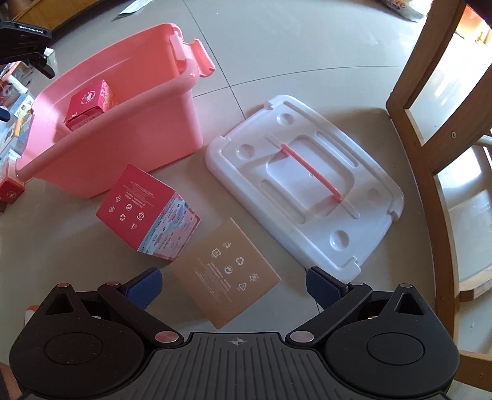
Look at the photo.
To fit around the tan cardboard box, the fingers should spread 0.069 metres.
The white lid has a depth from the camera of 0.278 metres.
Comparing how far the tan cardboard box and the pink bin are from the camera, the nearer is the tan cardboard box.
